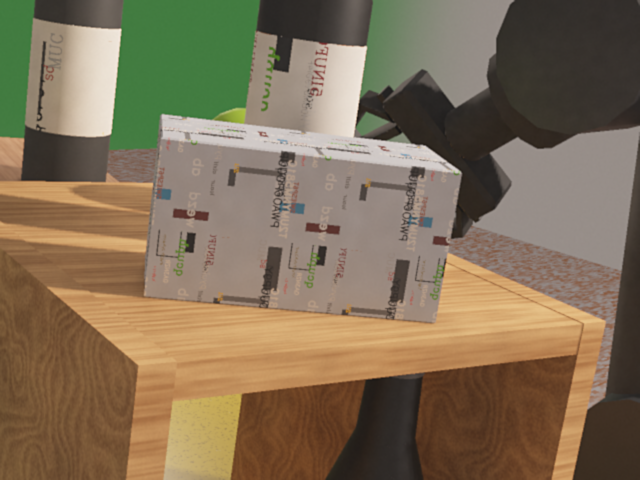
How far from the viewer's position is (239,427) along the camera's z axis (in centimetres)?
81.8

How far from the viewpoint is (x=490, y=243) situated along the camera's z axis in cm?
526.3

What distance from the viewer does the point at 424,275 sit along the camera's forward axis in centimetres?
49.9

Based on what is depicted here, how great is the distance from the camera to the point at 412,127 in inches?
33.44

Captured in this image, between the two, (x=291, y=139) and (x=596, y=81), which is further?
(x=596, y=81)

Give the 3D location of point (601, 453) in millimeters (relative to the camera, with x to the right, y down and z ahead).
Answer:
(204, 154, 788)

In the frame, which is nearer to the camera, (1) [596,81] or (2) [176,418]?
(1) [596,81]

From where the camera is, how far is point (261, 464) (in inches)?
31.23

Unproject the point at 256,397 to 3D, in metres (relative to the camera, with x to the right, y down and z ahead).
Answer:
(-0.046, 0.115, 0.797)

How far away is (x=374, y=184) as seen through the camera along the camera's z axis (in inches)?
19.07

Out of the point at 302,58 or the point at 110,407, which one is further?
the point at 302,58

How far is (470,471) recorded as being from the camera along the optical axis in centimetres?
61.1

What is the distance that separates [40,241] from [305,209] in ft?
0.490

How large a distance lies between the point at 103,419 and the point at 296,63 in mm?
220

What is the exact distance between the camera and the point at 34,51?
29.53 inches

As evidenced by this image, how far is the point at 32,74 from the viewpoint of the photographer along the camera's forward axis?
754 mm

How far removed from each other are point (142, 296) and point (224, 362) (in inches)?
3.00

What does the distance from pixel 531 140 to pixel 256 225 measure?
14.27 inches

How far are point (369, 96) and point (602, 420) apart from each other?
0.311m

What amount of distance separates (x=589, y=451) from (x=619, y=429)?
0.030 metres

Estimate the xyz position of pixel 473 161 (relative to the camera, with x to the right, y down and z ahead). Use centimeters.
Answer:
(12.1, -6.2, 85.6)

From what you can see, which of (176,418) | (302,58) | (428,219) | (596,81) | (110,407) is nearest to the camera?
(110,407)

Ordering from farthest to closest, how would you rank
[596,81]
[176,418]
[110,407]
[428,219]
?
[176,418] → [596,81] → [428,219] → [110,407]
